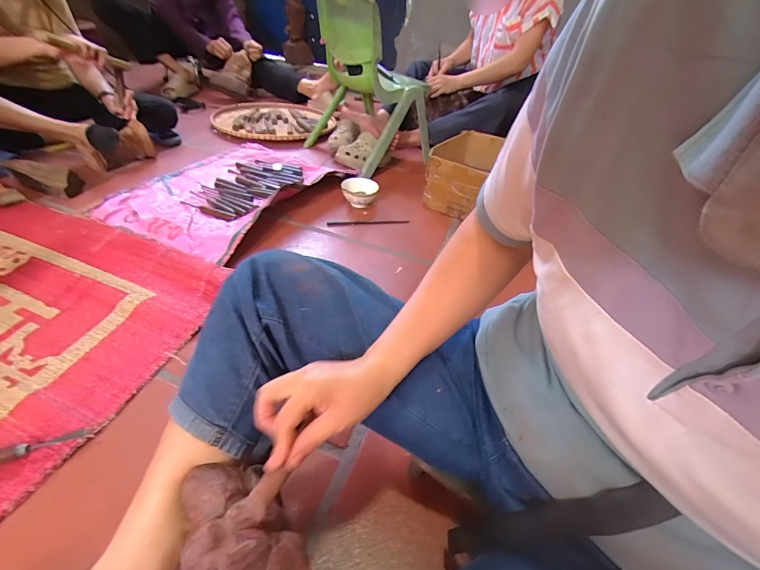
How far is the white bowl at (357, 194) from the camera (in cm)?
109.9
